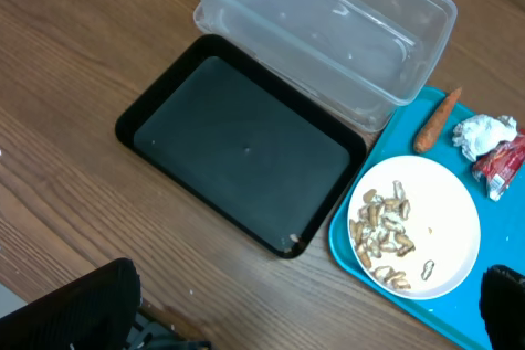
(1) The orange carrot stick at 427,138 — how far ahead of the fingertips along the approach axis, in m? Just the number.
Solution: 0.392
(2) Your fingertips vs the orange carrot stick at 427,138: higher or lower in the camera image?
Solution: lower
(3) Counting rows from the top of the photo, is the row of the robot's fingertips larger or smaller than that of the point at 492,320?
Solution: smaller
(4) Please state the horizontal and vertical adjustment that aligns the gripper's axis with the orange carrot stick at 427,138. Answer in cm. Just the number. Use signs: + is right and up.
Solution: (+16.2, -13.2)
